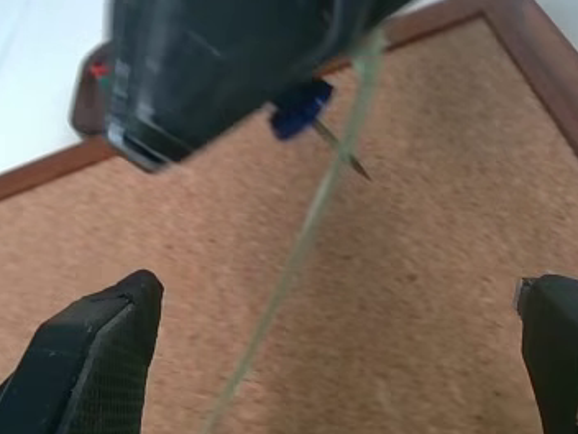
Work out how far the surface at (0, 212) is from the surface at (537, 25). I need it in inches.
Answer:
Straight-line distance, the surface at (0, 212) to the surface at (537, 25): 8.8 inches.
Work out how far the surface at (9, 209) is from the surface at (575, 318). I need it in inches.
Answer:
Straight-line distance, the surface at (9, 209) to the surface at (575, 318): 9.8 inches.
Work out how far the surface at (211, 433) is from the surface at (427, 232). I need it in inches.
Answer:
Straight-line distance, the surface at (211, 433) to the surface at (427, 232): 3.2 inches.
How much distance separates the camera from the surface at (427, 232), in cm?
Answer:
The surface at (427, 232) sits 18.4 centimetres from the camera.
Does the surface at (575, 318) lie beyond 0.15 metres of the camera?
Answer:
No.
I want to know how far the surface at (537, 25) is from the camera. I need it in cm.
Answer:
Along the camera's viewing axis, the surface at (537, 25) is 22.4 centimetres out.
